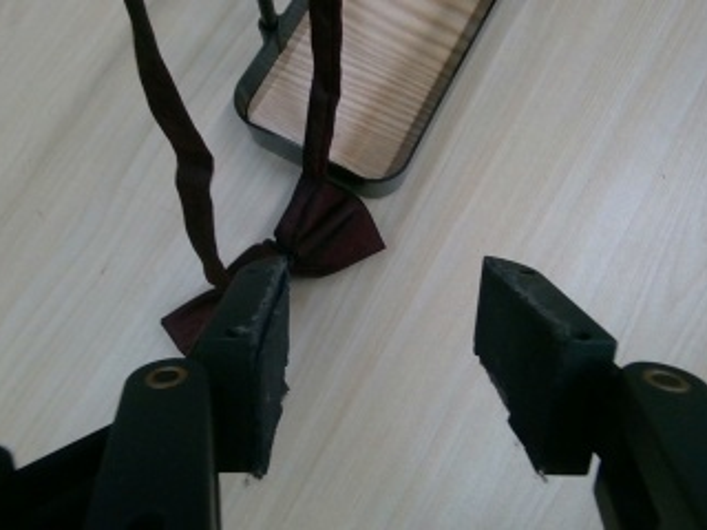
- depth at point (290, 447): 243 mm
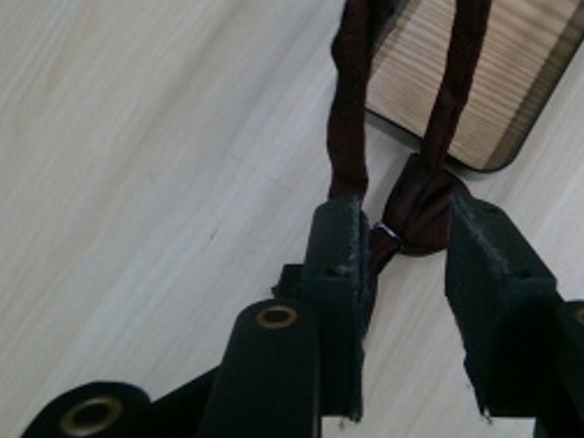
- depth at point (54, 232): 323 mm
